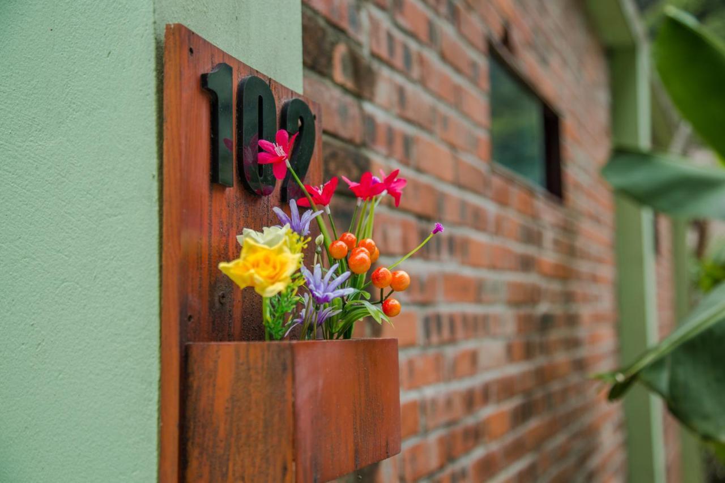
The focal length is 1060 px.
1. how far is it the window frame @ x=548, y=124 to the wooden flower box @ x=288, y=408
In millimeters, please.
approximately 2148 millimeters
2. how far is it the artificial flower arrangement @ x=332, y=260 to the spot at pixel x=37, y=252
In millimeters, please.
approximately 324 millimeters
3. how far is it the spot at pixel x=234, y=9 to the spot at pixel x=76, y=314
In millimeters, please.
approximately 392 millimeters
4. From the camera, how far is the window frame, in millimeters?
approximately 3036 millimeters
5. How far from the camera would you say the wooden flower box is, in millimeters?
approximately 1035 millimeters
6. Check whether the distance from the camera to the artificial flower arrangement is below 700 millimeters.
no
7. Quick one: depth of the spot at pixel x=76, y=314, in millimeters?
approximately 1135 millimeters
